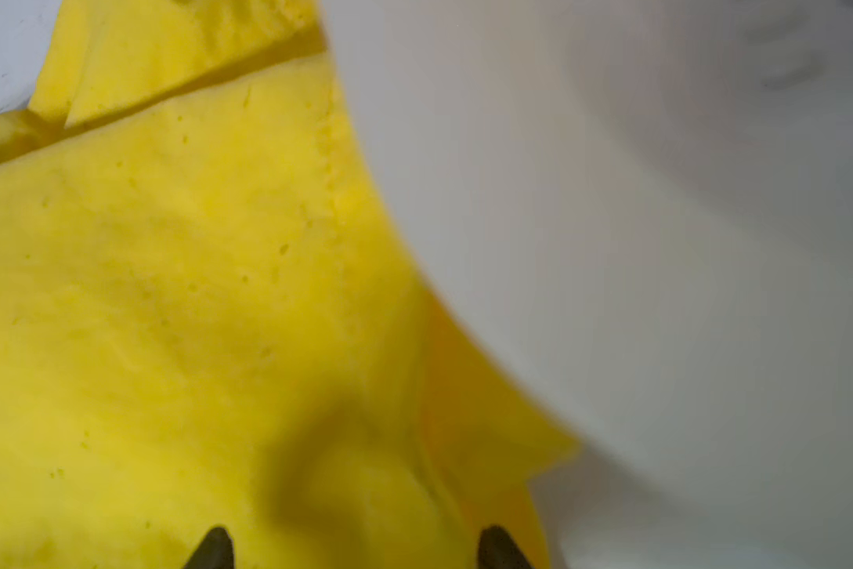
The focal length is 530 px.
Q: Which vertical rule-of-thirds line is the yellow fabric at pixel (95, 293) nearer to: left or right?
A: left
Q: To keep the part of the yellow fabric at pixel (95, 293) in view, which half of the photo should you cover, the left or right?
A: right
